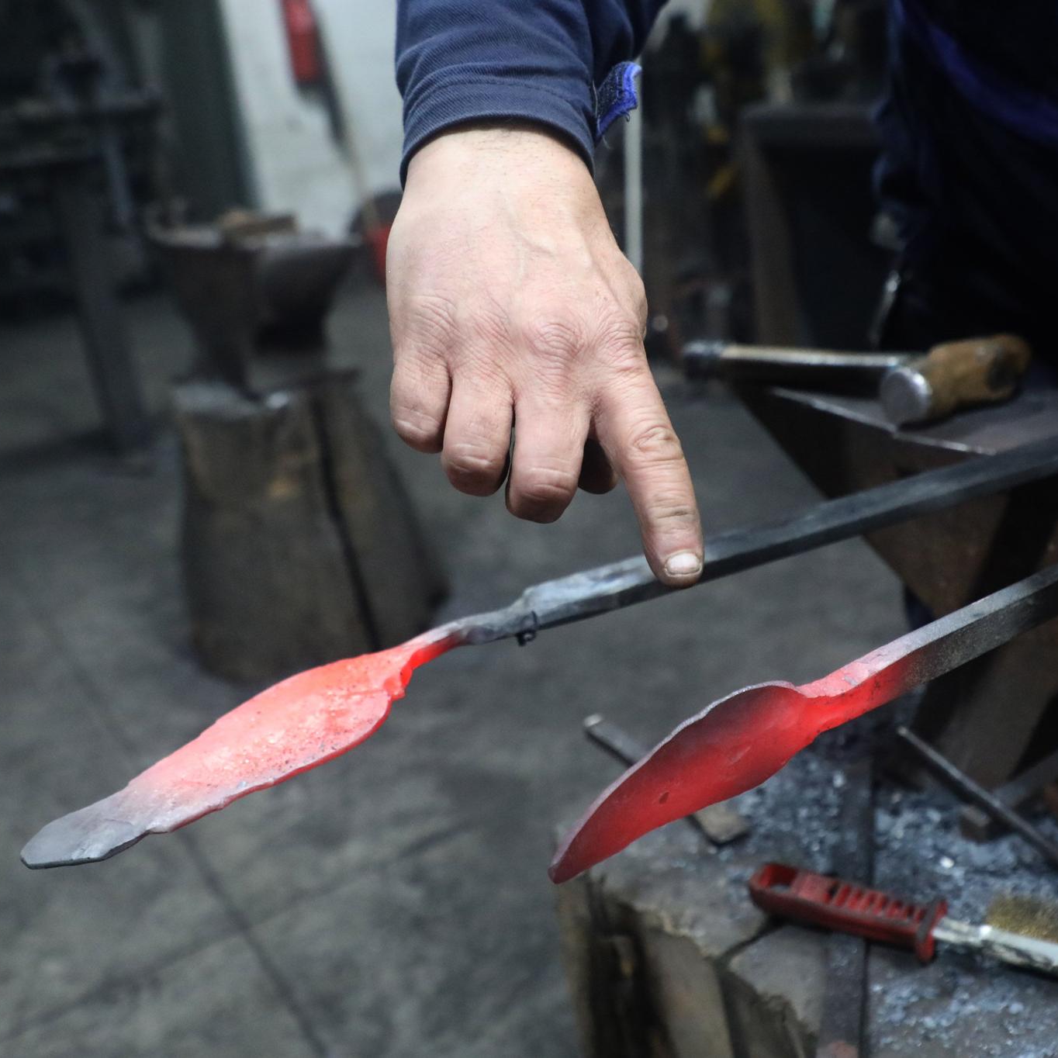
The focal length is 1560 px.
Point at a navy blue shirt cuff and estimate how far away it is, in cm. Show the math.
Position in the image: (489, 105)
Opposite edges: (402, 108), (592, 115)
Span in pixels = √((592 - 402)² + (115 - 108)²) = 190 px
Physical span ≈ 8.1 cm
Distance = focal length · physical span / span in pixels = 1560 · 8.1 / 190 = 66.5 cm
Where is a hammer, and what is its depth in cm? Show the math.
Position in the image: (877, 371)
Opposite edges: (682, 364), (1020, 377)
Span in pixels = √((1020 - 682)² + (377 - 364)²) = 338 px
Physical span ≈ 19.9 cm
Distance = focal length · physical span / span in pixels = 1560 · 19.9 / 338 = 91.8 cm
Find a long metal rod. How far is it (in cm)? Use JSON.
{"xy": [953, 482], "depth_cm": 74.6}
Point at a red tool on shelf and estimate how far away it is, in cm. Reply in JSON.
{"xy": [1012, 937], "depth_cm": 74.7}
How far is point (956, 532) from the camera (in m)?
0.862
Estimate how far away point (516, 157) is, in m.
0.659
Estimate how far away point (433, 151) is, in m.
0.665
